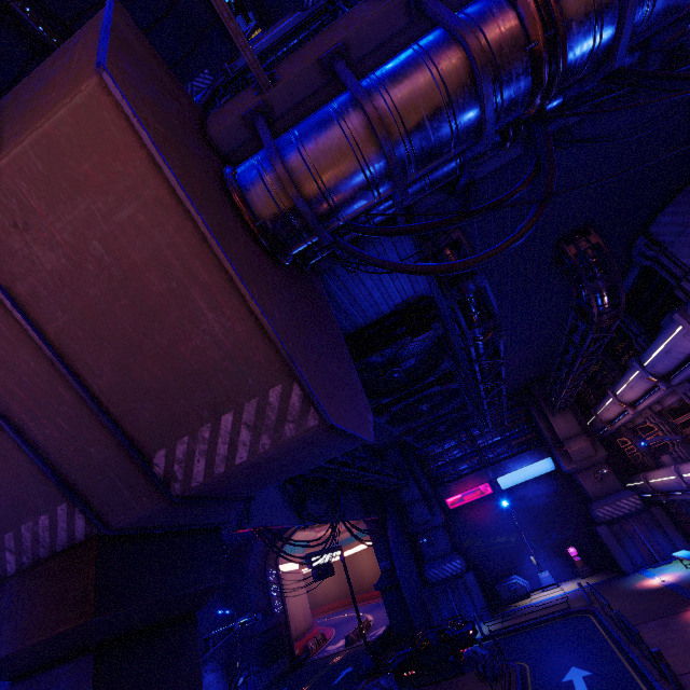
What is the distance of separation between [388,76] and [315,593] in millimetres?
84964

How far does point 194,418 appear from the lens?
493 cm

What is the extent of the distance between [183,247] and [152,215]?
0.50 metres

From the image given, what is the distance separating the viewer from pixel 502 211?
10.2 metres

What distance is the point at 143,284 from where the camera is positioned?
4398mm

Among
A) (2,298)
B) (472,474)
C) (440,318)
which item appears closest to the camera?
(2,298)

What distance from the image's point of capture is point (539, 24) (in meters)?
4.53

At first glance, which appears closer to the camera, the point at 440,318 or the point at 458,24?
the point at 458,24

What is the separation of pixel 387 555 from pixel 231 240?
32.1m

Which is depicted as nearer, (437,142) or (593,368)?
(437,142)

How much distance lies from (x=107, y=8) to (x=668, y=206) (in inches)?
642

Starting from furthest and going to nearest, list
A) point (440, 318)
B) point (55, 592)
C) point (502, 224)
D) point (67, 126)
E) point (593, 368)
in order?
point (593, 368) → point (440, 318) → point (502, 224) → point (55, 592) → point (67, 126)

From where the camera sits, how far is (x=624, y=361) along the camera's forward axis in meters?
19.8

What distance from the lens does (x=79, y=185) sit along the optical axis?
4.10 m

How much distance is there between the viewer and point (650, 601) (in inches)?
649

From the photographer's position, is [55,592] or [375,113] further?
[55,592]

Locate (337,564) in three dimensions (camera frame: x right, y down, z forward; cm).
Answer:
(-138, 4328, 6806)

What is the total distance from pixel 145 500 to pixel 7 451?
2216mm

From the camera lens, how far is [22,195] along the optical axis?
4172 millimetres

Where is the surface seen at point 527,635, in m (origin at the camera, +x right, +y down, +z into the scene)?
(9.87, 15.69, 18.62)

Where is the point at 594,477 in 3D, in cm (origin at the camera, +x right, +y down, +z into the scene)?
(1776, 940, 2455)

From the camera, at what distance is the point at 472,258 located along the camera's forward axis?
5.23 m

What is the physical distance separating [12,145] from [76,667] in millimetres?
7457
